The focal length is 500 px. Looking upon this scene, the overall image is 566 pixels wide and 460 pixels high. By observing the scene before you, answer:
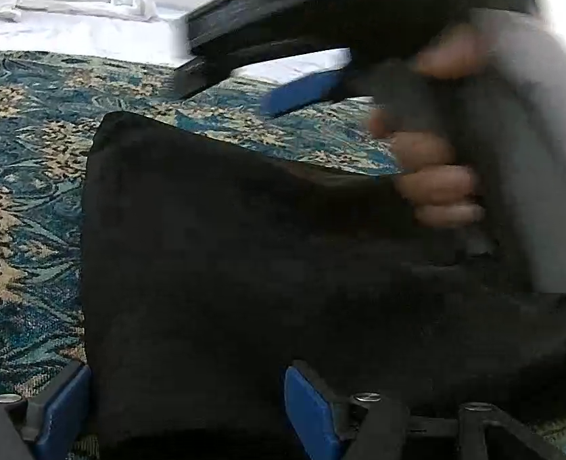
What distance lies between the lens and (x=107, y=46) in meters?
0.75

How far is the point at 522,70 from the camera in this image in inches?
6.03

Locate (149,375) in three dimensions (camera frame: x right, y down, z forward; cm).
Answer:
(-3.9, 4.3, 14.2)

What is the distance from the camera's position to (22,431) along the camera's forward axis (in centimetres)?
8.3

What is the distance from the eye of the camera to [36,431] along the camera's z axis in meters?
0.08

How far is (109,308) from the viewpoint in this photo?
6.70 inches

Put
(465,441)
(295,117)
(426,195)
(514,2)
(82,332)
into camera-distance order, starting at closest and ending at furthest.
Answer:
(465,441) < (514,2) < (82,332) < (426,195) < (295,117)

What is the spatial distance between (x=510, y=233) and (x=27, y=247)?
0.20m

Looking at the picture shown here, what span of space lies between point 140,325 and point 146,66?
55.1cm

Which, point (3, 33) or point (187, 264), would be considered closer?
point (187, 264)

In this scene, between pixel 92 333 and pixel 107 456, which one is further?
pixel 92 333

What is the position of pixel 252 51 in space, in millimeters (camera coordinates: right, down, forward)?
(-11, -74, 201)

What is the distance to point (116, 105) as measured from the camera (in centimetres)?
44.3

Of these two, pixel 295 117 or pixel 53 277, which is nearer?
pixel 53 277

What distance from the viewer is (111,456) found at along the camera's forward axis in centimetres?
11.9

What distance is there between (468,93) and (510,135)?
0.02 metres

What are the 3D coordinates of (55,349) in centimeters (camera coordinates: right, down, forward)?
(-8.0, 4.3, 16.3)

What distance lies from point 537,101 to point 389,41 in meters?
0.07

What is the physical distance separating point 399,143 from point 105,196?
0.14m

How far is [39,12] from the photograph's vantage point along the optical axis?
1.04 meters

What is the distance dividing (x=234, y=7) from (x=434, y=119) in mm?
89

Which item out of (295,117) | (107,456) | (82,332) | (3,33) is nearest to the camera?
(107,456)

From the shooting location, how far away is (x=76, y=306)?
18.7 cm
